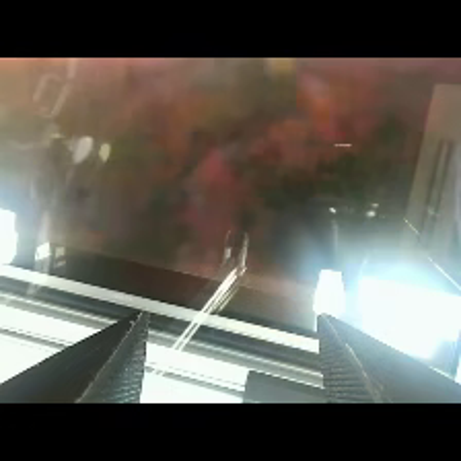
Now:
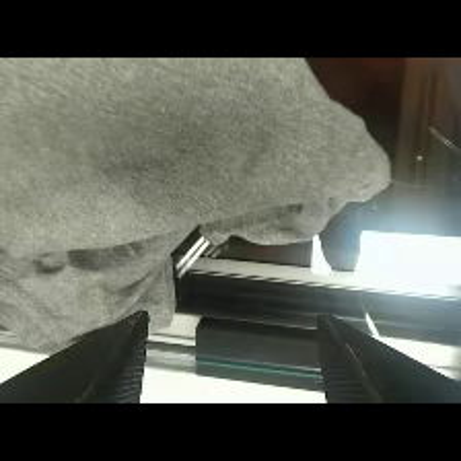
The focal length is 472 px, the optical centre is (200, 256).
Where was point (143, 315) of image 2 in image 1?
on the gripper
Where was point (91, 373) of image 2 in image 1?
on the gripper
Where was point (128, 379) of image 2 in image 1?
on the gripper
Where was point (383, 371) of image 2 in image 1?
on the gripper
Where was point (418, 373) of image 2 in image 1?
on the gripper
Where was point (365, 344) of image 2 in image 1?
on the gripper
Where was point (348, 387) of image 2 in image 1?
on the gripper
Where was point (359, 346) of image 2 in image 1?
on the gripper
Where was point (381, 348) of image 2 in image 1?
on the gripper
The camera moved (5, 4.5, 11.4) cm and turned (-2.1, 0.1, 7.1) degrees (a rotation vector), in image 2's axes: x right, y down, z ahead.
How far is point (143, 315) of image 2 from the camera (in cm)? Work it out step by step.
Same point in image 1: it moves with the camera, so can't triangulate
Depth ≈ 16.2 cm
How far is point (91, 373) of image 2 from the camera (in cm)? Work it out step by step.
Same point in image 1: it moves with the camera, so can't triangulate
Depth ≈ 11.6 cm
